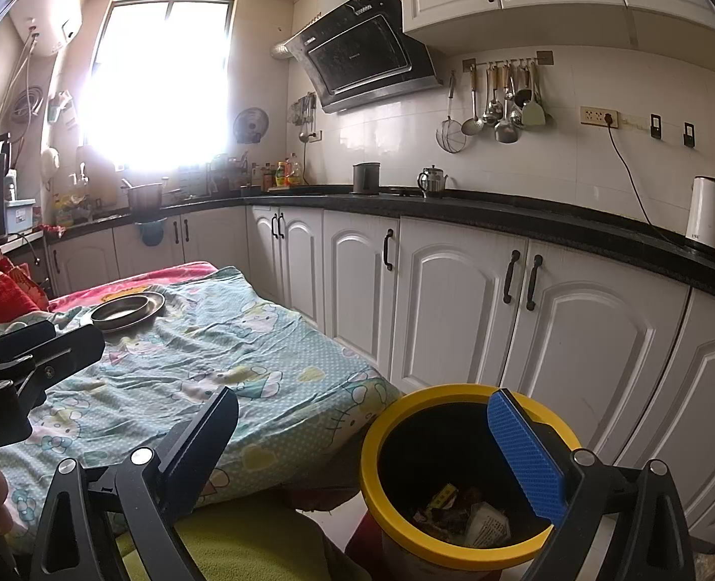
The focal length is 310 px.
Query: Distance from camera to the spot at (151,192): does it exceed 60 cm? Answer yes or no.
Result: yes
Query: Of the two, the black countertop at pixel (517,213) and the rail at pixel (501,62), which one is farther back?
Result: The rail is the more distant one.
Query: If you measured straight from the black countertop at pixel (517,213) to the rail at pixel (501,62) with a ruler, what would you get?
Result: That's roughly 92.5 cm.
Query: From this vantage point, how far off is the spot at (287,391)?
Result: It's about 32.8 cm away.
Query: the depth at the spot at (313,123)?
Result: The depth is 200.6 cm.
